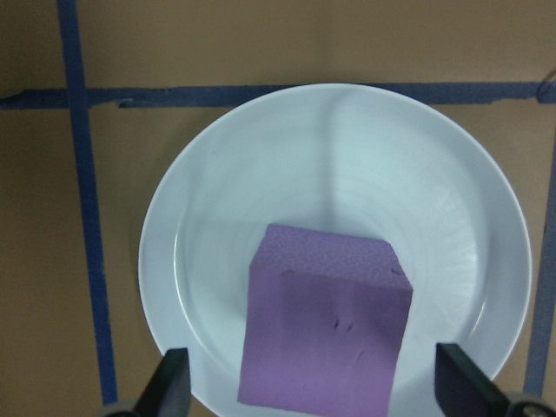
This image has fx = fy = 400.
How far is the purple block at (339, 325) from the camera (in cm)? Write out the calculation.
Physical size ≈ 6.0 cm
Edges: (246, 312), (403, 335)
Apparent size = √((403 − 246)² + (335 − 312)²) = 159 px
Distance from the camera = focal length × physical size / apparent size = 400 × 6.0 / 159 = 15.1 cm
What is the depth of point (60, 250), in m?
0.229
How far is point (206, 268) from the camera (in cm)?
21.8
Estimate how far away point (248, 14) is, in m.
0.195
